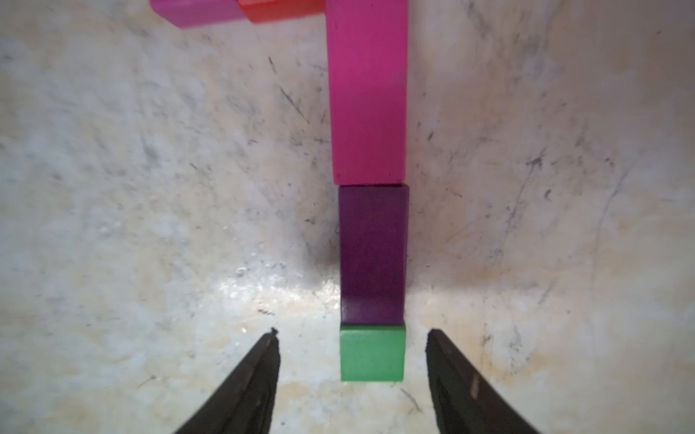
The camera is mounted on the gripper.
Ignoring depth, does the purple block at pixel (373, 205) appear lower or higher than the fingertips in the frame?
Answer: higher
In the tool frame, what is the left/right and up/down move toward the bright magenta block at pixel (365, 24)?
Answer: 0.2 in to the right, 4.2 in up
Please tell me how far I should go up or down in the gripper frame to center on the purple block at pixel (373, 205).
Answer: 1.8 in up
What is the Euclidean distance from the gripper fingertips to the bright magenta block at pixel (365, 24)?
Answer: 4.5 in
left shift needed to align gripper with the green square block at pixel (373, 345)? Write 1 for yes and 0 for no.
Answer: 0
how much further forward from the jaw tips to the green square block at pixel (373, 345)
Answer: 0.5 in
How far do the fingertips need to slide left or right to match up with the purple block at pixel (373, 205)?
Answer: 0.4 in to the right
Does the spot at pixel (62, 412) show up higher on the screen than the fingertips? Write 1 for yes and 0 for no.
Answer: 0
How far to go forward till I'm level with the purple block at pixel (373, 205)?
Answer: 1.1 in
